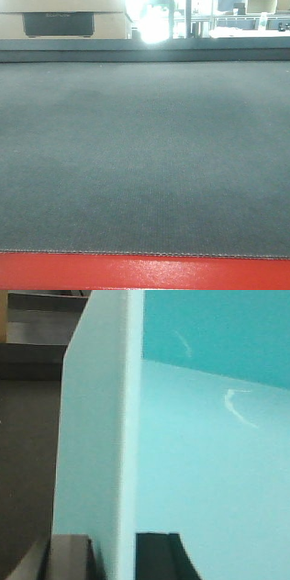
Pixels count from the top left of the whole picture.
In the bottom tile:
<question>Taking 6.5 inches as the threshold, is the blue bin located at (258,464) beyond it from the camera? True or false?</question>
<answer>true</answer>
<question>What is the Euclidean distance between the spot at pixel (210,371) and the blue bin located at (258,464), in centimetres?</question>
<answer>Roughly 5.7 centimetres.</answer>
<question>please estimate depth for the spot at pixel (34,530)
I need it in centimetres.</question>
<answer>Approximately 60.3 centimetres.</answer>
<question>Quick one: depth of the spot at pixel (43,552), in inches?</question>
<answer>Roughly 3.9 inches.</answer>
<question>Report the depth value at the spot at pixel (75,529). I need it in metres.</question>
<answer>Estimated at 0.150 metres.</answer>
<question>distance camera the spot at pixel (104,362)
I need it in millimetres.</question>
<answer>Its depth is about 141 millimetres.</answer>
